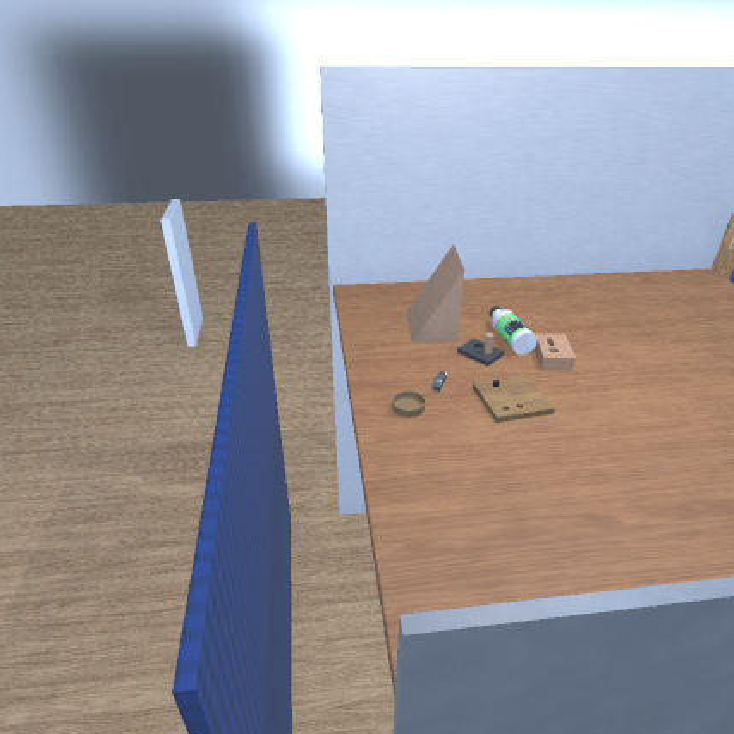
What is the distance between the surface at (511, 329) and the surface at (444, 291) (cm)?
~17 centimetres.
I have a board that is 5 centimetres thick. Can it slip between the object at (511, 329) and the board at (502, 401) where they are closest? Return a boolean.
True
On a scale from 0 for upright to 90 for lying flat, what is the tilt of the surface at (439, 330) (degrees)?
~0°.
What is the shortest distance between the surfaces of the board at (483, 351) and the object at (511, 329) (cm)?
~2 centimetres.
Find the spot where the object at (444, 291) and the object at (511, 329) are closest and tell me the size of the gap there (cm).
~9 centimetres.
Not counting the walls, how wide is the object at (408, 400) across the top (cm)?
~6 centimetres.
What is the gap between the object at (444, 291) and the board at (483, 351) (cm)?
~3 centimetres.
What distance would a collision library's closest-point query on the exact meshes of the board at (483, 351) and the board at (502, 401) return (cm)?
~7 centimetres.
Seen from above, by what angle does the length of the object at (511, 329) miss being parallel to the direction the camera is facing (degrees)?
~15°.
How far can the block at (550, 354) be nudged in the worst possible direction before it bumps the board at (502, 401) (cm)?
~6 centimetres.
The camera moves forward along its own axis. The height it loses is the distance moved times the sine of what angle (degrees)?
~33°.
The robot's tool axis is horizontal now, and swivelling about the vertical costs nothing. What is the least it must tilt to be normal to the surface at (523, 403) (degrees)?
~89°.
